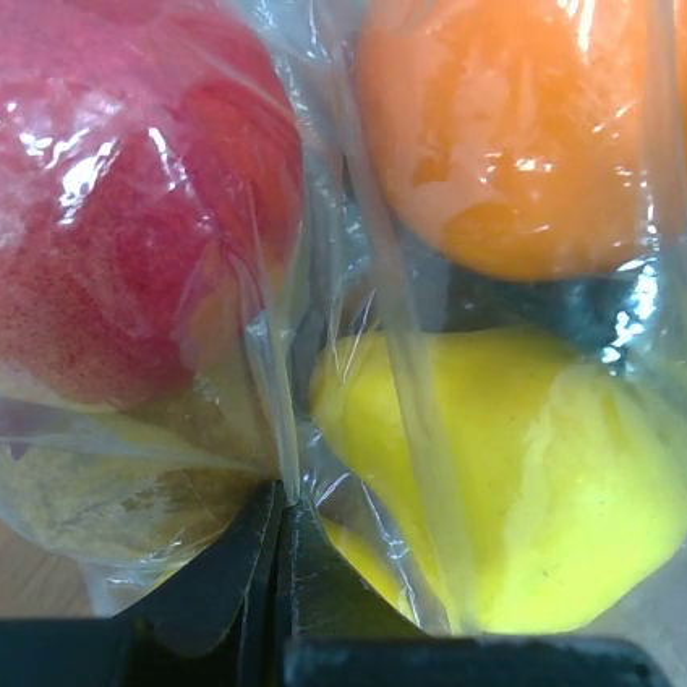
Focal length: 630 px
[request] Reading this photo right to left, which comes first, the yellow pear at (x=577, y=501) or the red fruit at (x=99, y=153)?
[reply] the yellow pear
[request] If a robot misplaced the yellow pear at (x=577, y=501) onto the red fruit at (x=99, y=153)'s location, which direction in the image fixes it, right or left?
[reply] right
